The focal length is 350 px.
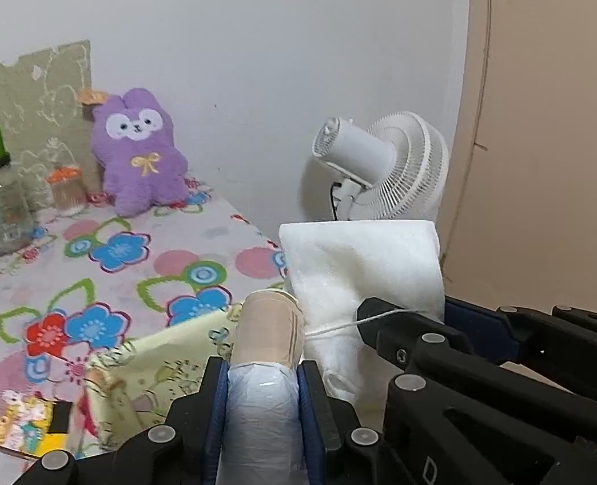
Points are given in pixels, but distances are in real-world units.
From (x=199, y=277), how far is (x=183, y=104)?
38.9cm

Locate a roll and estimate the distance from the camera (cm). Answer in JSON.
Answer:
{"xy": [266, 370], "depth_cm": 10.5}

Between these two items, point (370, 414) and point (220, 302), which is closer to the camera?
point (370, 414)

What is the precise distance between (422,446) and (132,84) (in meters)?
0.645

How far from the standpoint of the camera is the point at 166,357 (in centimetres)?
17.2

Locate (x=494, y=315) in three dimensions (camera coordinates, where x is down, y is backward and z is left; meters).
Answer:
(0.023, -0.108, -0.069)

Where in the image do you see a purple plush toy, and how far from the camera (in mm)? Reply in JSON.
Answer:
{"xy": [138, 160], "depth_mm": 472}

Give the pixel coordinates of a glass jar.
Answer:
(0, 209)

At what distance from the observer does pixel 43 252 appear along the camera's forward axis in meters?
0.395

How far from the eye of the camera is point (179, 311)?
323mm

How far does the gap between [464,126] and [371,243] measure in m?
1.100

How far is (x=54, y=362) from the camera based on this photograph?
0.248 metres

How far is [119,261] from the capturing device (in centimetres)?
38.8

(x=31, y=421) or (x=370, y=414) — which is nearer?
(x=370, y=414)

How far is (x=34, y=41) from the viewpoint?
37.9cm

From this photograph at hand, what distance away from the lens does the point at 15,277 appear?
0.343m

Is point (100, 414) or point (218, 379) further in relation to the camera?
point (100, 414)

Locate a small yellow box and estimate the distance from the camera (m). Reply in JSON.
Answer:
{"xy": [29, 430], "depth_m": 0.168}

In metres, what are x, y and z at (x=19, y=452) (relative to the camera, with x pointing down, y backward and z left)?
(0.143, -0.153, 0.192)

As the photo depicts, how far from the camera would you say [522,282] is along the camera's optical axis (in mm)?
969

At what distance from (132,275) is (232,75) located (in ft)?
1.492
